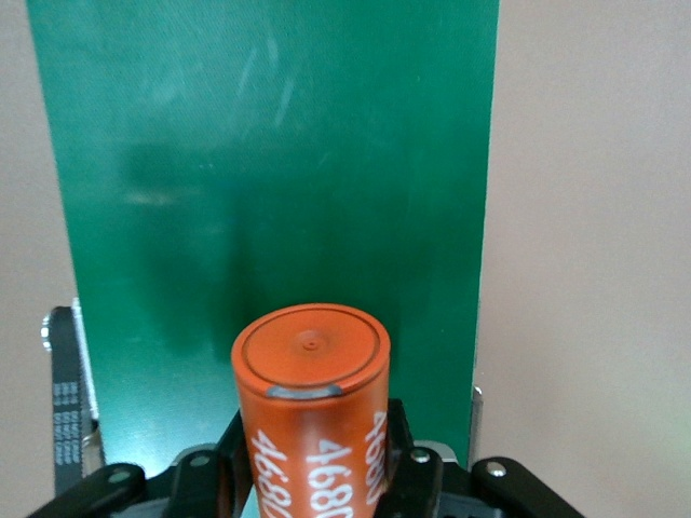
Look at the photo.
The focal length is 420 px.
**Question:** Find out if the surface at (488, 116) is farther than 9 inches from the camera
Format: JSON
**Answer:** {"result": false}

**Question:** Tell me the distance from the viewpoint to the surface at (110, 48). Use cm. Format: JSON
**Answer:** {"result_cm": 12.7}

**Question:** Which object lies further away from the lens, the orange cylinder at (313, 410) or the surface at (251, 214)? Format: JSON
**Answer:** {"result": "surface at (251, 214)"}

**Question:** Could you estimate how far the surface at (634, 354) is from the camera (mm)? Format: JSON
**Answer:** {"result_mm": 288}

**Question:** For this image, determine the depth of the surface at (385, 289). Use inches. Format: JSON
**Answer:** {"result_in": 6.4}

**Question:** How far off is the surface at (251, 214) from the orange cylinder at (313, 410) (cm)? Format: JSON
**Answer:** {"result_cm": 7.2}

